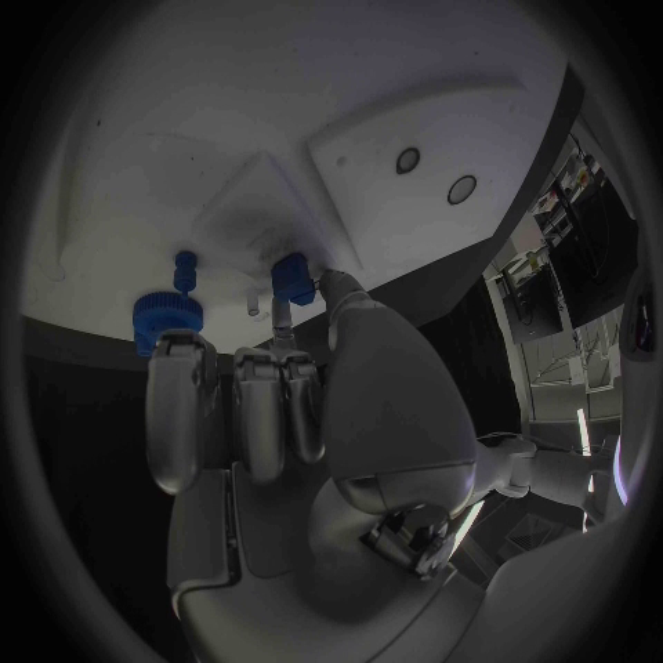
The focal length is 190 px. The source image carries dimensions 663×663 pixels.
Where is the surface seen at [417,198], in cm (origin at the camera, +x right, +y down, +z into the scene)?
(5.5, -6.4, 9.4)

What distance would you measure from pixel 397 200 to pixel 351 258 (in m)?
0.053

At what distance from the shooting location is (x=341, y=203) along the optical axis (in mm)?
90

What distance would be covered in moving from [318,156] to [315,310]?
0.161 metres

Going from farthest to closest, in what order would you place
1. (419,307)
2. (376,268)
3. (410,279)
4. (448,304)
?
(448,304), (419,307), (410,279), (376,268)

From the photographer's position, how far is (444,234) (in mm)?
136

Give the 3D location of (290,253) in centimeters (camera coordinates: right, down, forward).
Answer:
(-2.2, -3.9, 11.2)

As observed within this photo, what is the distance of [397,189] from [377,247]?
0.160 feet

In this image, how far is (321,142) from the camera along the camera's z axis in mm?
61

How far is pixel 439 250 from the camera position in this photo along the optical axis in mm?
163

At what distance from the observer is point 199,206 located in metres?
0.069

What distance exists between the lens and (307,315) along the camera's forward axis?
227 millimetres

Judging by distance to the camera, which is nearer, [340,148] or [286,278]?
[340,148]

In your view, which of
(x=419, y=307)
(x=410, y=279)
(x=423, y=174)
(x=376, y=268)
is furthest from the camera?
(x=419, y=307)

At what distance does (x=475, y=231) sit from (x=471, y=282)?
0.225 metres

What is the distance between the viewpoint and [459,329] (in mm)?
1160

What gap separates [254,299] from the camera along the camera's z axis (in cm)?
14.6

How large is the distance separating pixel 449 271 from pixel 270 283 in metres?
0.242

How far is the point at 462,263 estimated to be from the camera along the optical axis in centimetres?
21.1

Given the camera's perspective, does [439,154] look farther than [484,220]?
No

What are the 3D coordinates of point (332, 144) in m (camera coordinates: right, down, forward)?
(0.003, -0.060, 0.061)

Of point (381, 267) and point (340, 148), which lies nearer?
point (340, 148)
